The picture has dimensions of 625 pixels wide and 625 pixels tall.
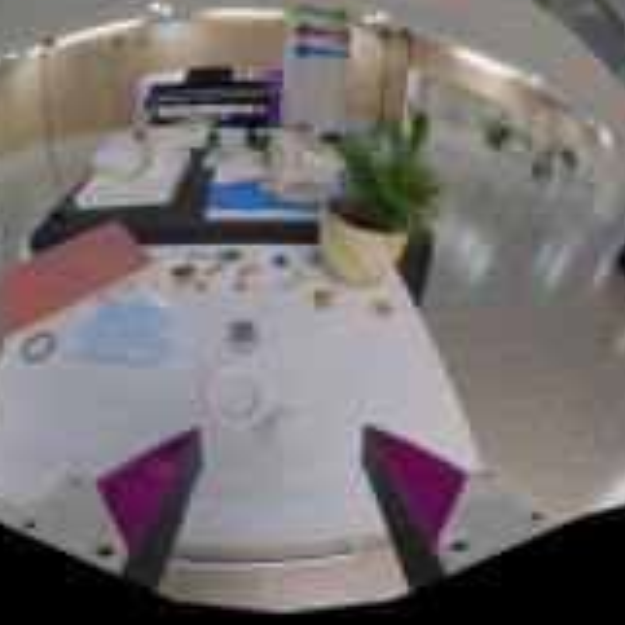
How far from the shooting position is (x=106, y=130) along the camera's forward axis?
13.928 ft

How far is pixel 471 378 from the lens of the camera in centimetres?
159.7

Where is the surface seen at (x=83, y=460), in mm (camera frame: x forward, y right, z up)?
(348, -304, -204)

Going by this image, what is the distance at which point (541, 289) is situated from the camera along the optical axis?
2347mm

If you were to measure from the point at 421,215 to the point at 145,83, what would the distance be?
216.28 inches

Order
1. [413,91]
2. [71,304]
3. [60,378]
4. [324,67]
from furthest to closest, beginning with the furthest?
1. [413,91]
2. [324,67]
3. [71,304]
4. [60,378]

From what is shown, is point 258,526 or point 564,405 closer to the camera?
point 258,526

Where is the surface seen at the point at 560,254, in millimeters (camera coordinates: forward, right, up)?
(2965, 2797, 619)

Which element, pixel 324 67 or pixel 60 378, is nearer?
pixel 60 378

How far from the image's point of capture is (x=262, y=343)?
0.559 metres

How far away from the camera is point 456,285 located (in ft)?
7.179

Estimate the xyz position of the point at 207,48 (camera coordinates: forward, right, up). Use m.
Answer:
(3.799, -1.497, 4.032)

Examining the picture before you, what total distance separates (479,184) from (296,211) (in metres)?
4.276

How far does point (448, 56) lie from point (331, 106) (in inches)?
125.36

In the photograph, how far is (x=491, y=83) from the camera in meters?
4.381

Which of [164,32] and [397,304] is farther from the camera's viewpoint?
[164,32]

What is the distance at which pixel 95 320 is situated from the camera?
489 millimetres

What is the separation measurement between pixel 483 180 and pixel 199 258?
4905mm

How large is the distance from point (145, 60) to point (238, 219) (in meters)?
5.144

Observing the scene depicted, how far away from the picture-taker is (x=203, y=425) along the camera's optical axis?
432 mm

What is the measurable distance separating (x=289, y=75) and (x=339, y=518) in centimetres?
361.8

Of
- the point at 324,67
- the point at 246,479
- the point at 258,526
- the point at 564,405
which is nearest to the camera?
the point at 258,526

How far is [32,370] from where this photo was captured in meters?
0.424
